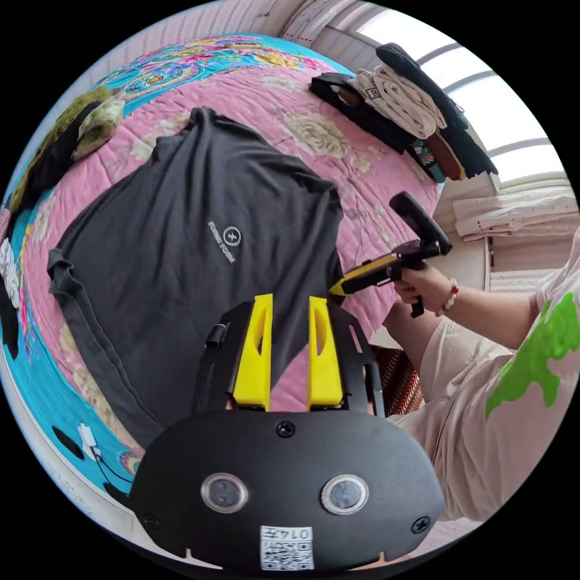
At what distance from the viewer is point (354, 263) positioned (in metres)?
0.292

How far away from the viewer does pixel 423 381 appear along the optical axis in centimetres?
33.9

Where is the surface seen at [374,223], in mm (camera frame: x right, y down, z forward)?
(176, -153, 319)

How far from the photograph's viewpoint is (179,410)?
178mm

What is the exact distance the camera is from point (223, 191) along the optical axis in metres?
0.214

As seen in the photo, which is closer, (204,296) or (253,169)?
(204,296)

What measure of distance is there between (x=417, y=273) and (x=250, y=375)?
0.833 feet

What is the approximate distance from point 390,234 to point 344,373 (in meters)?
0.379

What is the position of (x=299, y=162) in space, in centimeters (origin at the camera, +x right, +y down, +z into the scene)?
(1.4, -24.2, 25.6)

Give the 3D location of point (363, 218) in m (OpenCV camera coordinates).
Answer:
(0.146, -0.156, 0.308)

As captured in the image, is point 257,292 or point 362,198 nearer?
point 257,292

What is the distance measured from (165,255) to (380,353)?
66.7cm

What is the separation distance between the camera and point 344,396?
0.062 metres

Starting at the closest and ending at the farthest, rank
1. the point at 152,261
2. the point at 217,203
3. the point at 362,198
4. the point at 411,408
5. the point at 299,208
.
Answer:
1. the point at 152,261
2. the point at 217,203
3. the point at 299,208
4. the point at 362,198
5. the point at 411,408

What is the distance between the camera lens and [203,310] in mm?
201

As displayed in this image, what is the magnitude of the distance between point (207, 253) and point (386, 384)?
23.79 inches

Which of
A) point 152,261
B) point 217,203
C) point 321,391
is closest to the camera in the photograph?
point 321,391

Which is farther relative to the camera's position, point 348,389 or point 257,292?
point 257,292

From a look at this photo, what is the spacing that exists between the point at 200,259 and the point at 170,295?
0.061m

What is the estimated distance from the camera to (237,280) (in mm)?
218

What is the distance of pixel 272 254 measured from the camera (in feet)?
0.776

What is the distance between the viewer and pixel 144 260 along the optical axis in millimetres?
171

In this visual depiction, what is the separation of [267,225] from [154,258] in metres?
0.166
